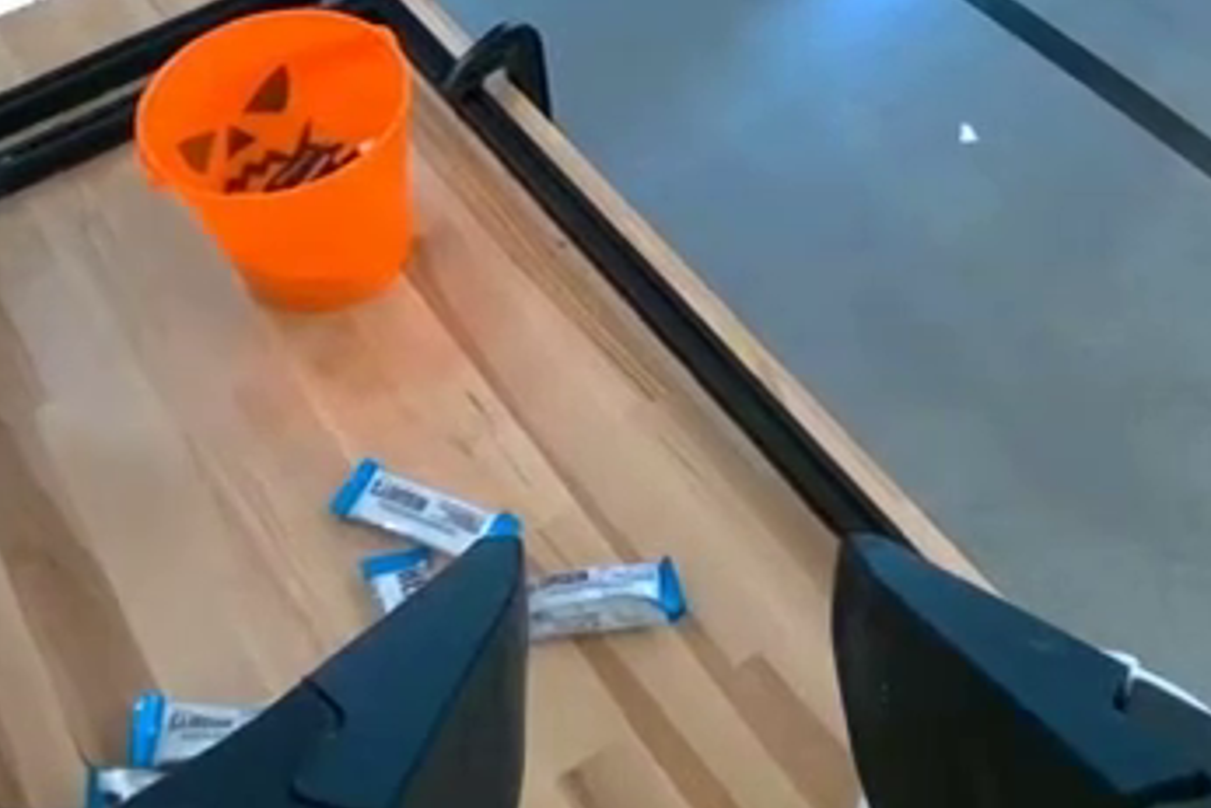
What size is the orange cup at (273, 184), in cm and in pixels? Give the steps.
True size ≈ 16.8 cm
Edge pixels: (273, 12), (273, 302)
Size in the image = 302 − 12 = 290 px
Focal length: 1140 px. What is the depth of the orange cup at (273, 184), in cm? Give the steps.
Distance = focal length × true size ÷ size in the image = 1140 × 16.8 ÷ 290 = 66.0 cm
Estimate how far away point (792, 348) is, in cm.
170.6
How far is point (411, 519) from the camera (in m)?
0.58
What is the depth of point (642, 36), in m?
2.11
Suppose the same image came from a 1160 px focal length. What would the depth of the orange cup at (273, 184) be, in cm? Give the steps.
Distance = focal length × true size ÷ size in the image = 1160 × 16.8 ÷ 290 = 67.2 cm
